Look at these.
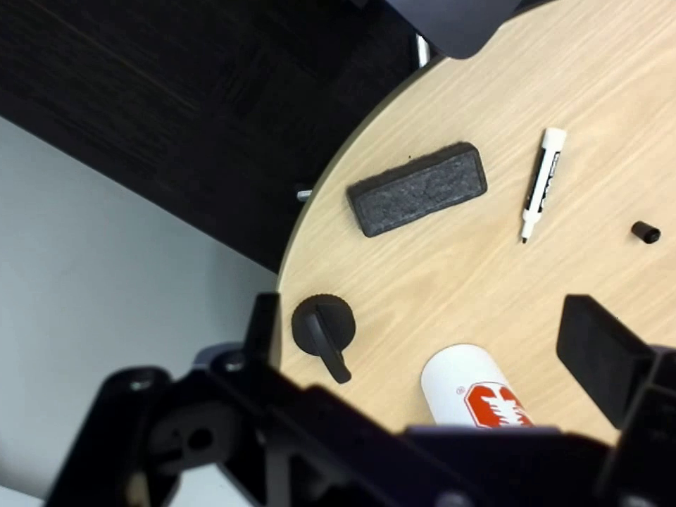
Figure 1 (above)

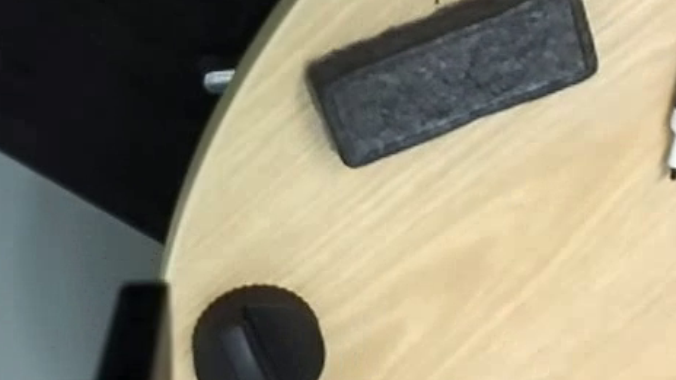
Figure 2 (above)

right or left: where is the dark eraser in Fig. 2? right
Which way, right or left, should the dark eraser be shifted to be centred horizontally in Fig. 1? left
